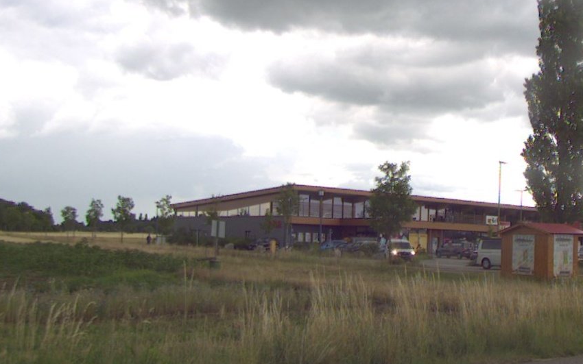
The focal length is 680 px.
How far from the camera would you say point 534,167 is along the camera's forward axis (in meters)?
36.6

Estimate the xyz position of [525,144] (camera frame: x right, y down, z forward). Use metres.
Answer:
(13.14, -2.05, 37.29)

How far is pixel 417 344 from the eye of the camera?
8.38 m

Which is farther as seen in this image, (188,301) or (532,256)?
(532,256)

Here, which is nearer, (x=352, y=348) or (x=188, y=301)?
(x=352, y=348)

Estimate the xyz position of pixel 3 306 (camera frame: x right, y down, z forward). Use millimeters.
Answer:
(-5910, 2501, 14466)

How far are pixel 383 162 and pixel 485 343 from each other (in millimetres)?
40276

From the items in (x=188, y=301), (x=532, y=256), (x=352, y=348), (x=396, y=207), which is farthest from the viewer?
(x=396, y=207)

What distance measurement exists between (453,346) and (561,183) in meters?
30.1

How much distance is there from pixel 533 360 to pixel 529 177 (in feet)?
99.3

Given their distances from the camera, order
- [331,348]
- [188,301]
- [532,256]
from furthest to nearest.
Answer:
[532,256] > [188,301] > [331,348]

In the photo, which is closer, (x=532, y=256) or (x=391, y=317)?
(x=391, y=317)

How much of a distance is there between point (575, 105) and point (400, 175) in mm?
14642

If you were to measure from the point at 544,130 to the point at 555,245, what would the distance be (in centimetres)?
1057

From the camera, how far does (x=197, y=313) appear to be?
1604cm

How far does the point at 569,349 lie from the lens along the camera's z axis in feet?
29.7

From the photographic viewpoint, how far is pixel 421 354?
311 inches

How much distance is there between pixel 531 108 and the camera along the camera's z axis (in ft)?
121

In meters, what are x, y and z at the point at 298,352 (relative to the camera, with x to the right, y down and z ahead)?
(0.09, 1.88, 7.73)

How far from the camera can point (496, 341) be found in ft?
29.7

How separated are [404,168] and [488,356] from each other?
1566 inches

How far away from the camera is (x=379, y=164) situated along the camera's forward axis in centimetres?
4883

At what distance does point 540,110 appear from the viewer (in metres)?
36.2
